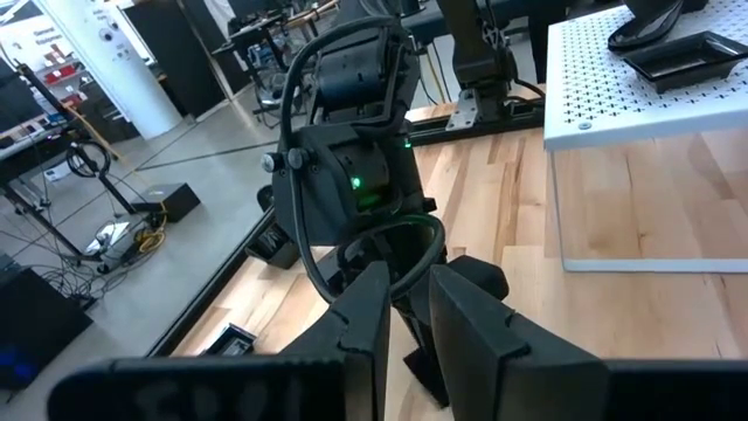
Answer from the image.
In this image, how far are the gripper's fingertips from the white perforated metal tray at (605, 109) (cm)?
I estimate 28.0 cm.
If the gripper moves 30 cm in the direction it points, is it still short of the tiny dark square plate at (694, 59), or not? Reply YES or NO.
NO
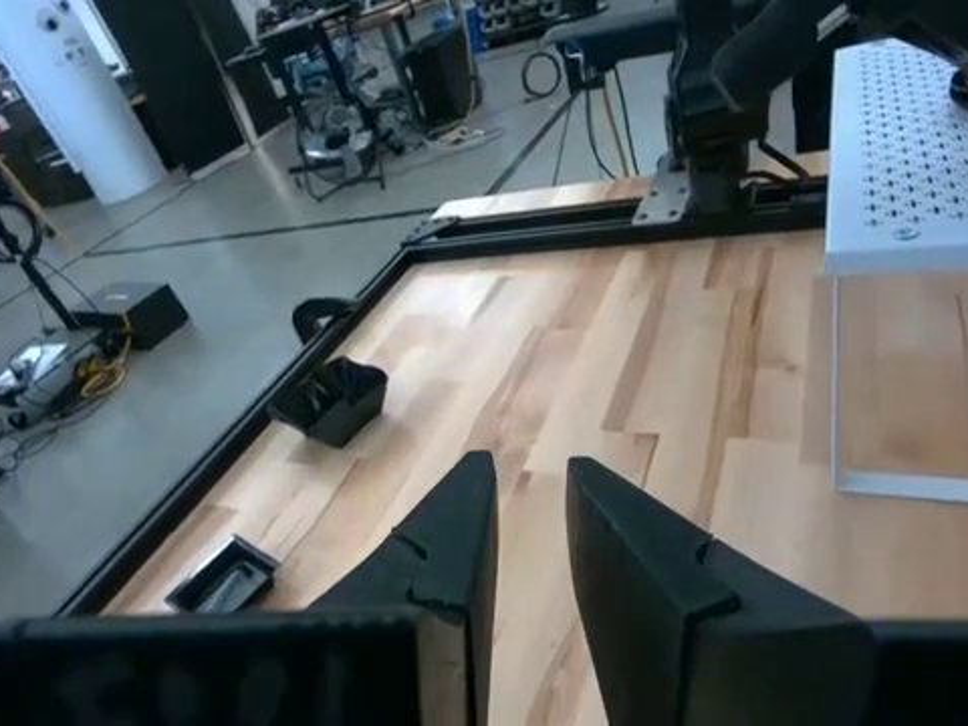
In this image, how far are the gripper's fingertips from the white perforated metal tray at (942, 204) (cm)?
I estimate 28.3 cm.
